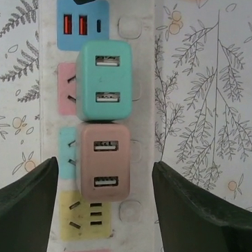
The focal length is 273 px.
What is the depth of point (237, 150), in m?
0.23
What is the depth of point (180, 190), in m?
0.10
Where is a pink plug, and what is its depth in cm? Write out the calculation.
Position in the image: (104, 160)
Endpoints: (103, 123), (103, 201)
Span in the image = 201 - 123 = 78 px
Real span ≈ 4.0 cm
Distance = focal length · real span / span in the image = 273 · 4.0 / 78 = 14.0 cm
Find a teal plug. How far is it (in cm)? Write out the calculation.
Position in the image: (106, 80)
Endpoints: (104, 40), (104, 120)
Span in the image = 120 - 40 = 80 px
Real span ≈ 4.0 cm
Distance = focal length · real span / span in the image = 273 · 4.0 / 80 = 13.7 cm
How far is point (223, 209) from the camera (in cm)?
8.1
